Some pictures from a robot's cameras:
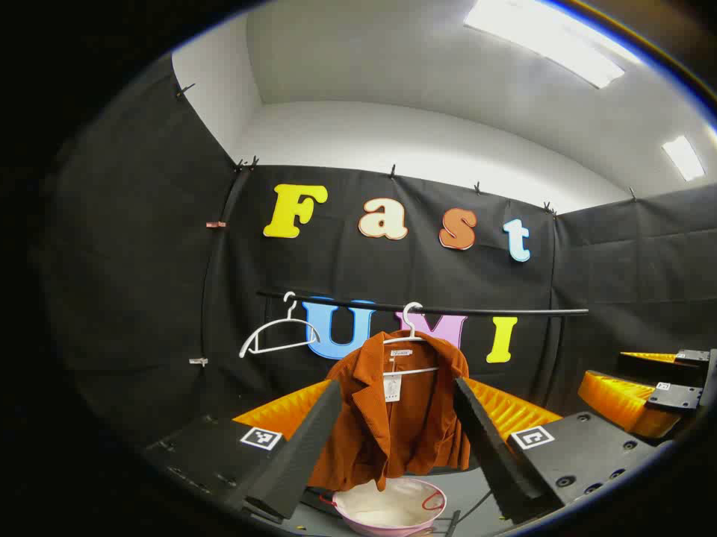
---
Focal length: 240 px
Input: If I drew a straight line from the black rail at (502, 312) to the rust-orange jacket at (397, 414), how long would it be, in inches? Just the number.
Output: 16.3
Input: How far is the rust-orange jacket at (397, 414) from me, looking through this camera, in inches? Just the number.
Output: 20.8
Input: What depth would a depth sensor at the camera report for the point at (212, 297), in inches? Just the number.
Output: 38.7
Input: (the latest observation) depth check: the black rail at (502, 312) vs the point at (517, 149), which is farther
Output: point at (517, 149)
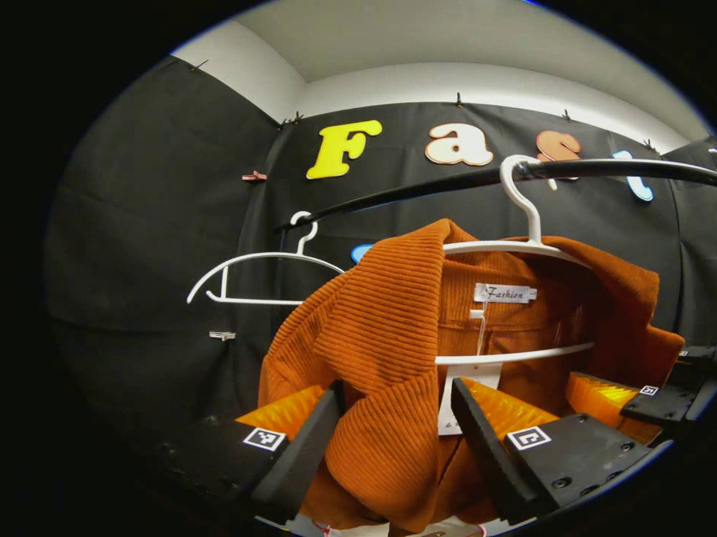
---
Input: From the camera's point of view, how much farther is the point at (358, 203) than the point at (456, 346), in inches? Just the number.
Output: 5.7
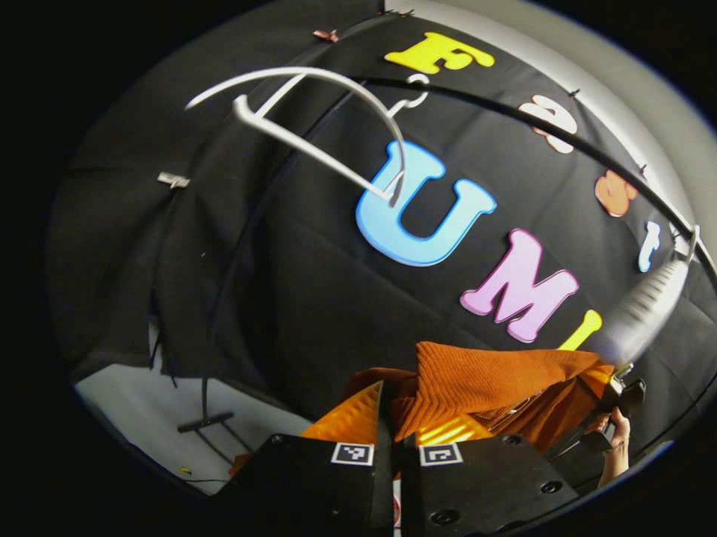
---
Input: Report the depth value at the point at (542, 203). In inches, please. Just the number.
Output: 19.3
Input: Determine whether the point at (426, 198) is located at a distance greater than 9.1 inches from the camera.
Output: yes
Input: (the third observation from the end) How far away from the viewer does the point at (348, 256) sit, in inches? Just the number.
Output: 41.4
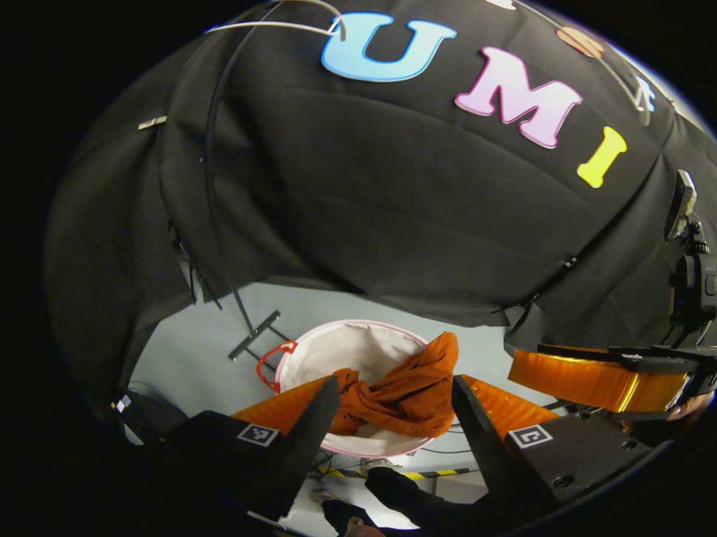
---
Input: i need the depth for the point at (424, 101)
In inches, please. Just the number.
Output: 16.7
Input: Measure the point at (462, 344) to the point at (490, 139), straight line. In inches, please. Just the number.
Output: 37.0
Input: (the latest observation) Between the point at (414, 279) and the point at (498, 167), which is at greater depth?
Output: point at (414, 279)
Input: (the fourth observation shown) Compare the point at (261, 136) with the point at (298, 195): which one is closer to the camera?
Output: point at (261, 136)
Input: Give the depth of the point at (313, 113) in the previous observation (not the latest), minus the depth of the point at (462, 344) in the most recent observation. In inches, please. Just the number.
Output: -17.6
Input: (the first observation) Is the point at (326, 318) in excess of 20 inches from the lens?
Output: yes
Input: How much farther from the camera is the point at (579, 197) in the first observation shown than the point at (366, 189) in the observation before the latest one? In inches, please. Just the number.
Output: 33.9
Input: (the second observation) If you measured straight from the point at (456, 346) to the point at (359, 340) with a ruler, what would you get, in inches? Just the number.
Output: 3.6
